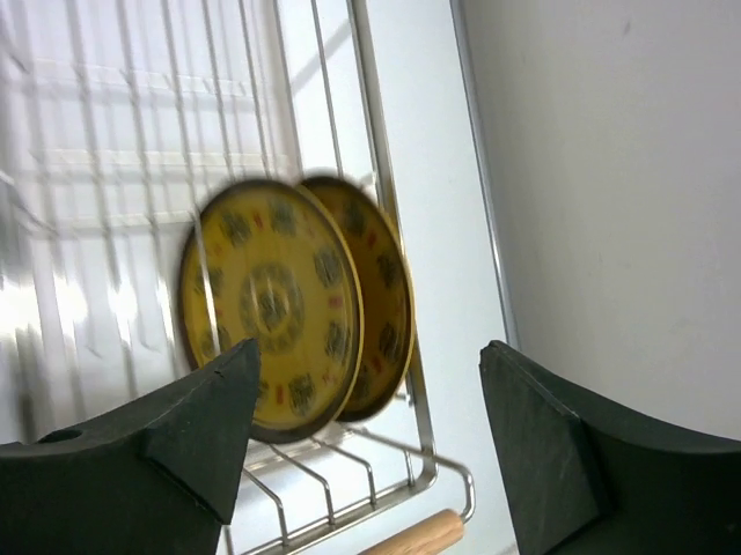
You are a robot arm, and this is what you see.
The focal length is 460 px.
Looking at the image, how far left or right of the fingertips is the dish rack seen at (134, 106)?
1) left: 16 centimetres
2) right: 16 centimetres
1

Is the yellow plate seen at (368, 231) on the gripper's line, within 2 centimetres?
1) No
2) Yes
1

Depth of the dish rack from the viewer?
1) 31 centimetres
2) 20 centimetres
1

